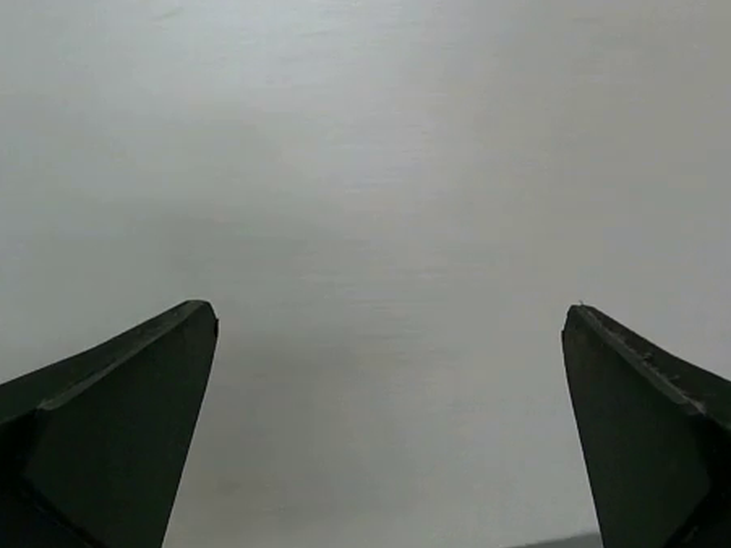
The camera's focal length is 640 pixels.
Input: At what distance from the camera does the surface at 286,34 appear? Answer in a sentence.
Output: The distance from the camera to the surface at 286,34 is 30.4 cm.
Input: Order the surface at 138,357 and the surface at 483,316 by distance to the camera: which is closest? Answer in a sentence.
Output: Between the surface at 138,357 and the surface at 483,316, the one more in the foreground is the surface at 138,357.
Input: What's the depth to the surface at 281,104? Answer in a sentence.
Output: The z-distance from the camera to the surface at 281,104 is 30.9 cm.
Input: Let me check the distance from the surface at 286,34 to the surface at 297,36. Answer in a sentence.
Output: The surface at 286,34 and the surface at 297,36 sit about 0.5 cm from each other.
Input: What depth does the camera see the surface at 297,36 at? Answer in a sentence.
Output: Along the camera's viewing axis, the surface at 297,36 is 30.5 cm out.
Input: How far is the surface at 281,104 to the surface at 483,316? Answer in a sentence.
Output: A straight line from the surface at 281,104 to the surface at 483,316 would be 15.6 cm long.
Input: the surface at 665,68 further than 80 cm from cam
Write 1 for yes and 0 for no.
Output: 0
